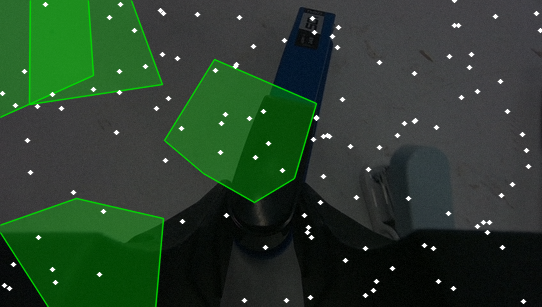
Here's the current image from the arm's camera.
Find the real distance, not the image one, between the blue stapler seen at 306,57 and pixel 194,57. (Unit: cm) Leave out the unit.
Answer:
9.0
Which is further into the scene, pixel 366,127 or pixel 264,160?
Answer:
pixel 366,127
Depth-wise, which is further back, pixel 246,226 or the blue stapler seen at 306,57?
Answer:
blue stapler seen at 306,57
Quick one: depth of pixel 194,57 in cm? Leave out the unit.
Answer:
19.6
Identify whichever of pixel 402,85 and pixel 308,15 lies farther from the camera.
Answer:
pixel 402,85
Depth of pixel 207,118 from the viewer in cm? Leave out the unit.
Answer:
18.2
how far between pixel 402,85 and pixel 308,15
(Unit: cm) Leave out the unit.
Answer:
8.6
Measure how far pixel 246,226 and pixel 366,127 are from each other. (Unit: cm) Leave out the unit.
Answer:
12.0
